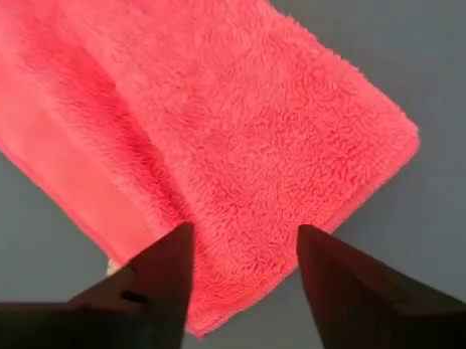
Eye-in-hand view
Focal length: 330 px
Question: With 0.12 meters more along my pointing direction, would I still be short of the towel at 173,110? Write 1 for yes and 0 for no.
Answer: 0

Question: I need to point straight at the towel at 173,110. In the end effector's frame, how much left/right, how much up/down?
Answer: Shift 2.9 centimeters left and 3.4 centimeters up.

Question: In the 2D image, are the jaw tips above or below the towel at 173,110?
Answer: In the 2D image, the jaw tips are below the towel at 173,110.

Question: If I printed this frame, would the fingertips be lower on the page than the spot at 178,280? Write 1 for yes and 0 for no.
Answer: 0.

